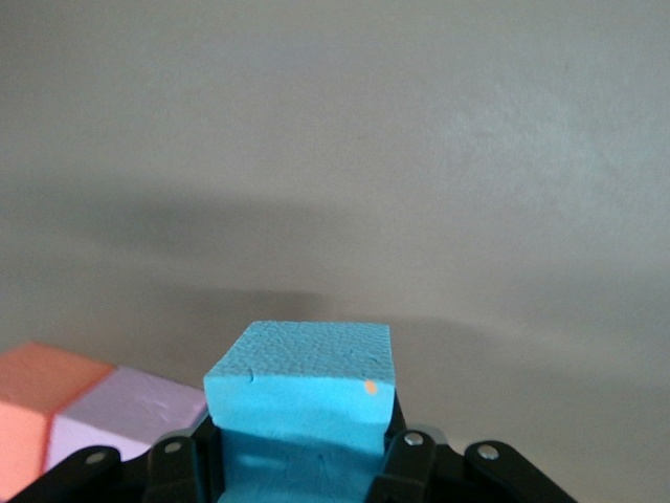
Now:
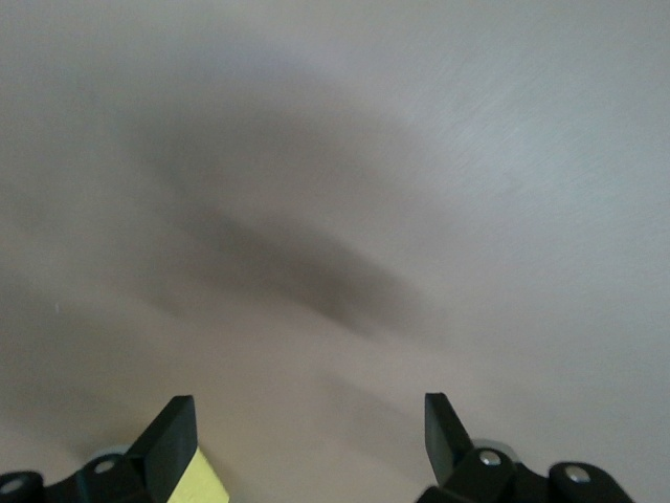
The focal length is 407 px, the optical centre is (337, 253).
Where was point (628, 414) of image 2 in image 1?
out of view
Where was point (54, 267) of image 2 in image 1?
[509, 435]
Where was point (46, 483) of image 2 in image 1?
on the gripper
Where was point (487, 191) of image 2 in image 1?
out of view
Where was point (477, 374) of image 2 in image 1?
out of view
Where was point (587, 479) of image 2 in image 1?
on the gripper
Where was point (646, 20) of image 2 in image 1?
out of view
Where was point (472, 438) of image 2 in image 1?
on the gripper
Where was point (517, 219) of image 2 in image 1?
out of view
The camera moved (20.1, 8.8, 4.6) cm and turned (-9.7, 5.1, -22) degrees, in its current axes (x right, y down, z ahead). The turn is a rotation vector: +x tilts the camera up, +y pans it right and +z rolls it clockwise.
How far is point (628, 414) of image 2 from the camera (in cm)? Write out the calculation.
Same point in image 1: out of view, so can't triangulate
Depth ≈ 21.9 cm
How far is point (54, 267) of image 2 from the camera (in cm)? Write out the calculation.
Same point in image 1: (509, 435)
Lens distortion: small
With the camera's turn undone = (509, 435) rotated by (9.7, -5.1, 22) degrees = (399, 394)
Parallax in x = 399 - 54 = 345 px
Pixels from centre = 399 - 337 = 62 px
Depth = (focal length * move right - pixels from centre * move ahead) / parallax = (407 * 20.1 - 62 * 4.6) / 345 = (8180.7 - 285.2) / 345 = 7895.5 / 345 = 22.9 cm
